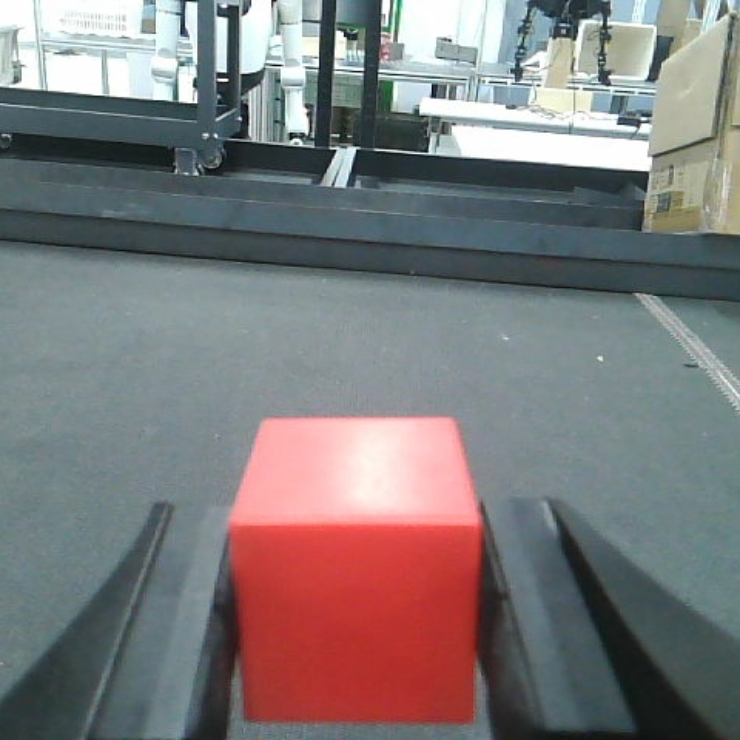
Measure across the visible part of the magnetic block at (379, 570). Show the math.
True size ≈ 3.4 cm
Edges: (232, 570), (480, 570)
Apparent size = 480 - 232 = 248 px
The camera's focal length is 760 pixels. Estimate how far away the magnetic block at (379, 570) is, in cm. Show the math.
Distance from the camera = focal length × true size / apparent size = 760 × 3.4 / 248 = 10.4 cm
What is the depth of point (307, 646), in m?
0.105
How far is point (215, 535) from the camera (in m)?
0.101
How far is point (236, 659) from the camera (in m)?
0.079
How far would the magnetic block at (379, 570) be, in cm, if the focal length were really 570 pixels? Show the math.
Distance from the camera = focal length × true size / apparent size = 570 × 3.4 / 248 = 7.8 cm
